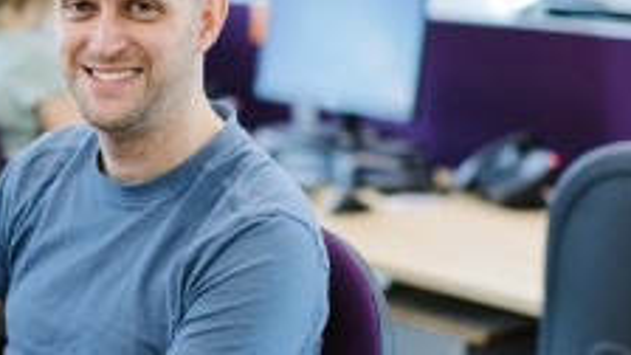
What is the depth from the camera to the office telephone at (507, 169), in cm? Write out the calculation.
Edge pixels: (454, 169), (560, 169)
Physical span across the line of sight: about 20.3 cm
Span in pixels = 560 - 454 = 106 px
Focal length: about 1720 px
Distance = focal length * physical span / span in pixels = 1720 * 20.3 / 106 = 329.4 cm
